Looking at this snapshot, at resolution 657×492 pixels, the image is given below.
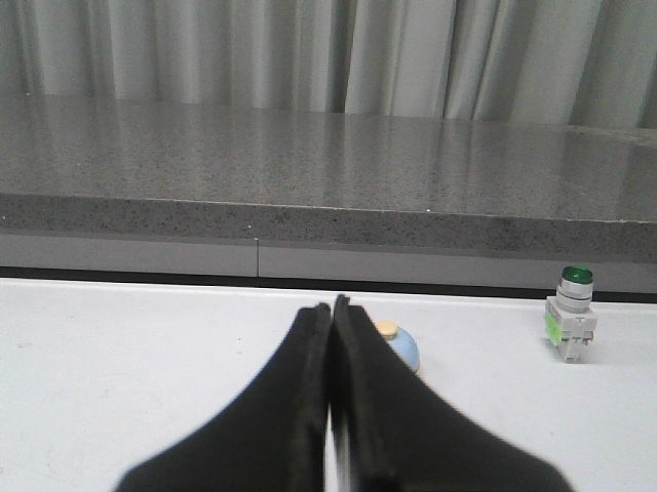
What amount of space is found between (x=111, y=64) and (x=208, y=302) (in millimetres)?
812

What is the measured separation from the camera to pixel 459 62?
1090mm

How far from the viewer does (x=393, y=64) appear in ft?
3.65

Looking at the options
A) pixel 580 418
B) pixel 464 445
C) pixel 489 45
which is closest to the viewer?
pixel 464 445

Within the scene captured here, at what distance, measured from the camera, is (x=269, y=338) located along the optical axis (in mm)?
458

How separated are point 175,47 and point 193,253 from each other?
28.34 inches

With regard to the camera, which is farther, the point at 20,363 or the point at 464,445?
the point at 20,363

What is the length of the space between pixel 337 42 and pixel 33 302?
0.81 metres

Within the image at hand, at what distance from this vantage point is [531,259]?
543mm

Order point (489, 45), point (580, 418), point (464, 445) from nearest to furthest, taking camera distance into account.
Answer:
point (464, 445) < point (580, 418) < point (489, 45)

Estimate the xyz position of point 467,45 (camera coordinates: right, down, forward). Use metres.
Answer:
(0.291, -0.375, 1.068)

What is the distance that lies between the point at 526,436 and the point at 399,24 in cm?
91.6

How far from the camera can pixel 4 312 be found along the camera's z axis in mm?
476

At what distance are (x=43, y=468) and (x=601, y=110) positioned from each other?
4.208ft

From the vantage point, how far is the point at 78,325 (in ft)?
1.51

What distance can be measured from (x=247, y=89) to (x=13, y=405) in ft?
2.86

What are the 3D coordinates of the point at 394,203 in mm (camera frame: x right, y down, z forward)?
(70, -21, 536)

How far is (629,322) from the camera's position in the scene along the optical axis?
1.709ft

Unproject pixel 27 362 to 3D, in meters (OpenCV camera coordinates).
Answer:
(-0.244, 0.113, 0.410)

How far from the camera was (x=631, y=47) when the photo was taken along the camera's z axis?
1.14 meters

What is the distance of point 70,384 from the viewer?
389mm

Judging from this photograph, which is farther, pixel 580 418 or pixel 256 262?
pixel 256 262
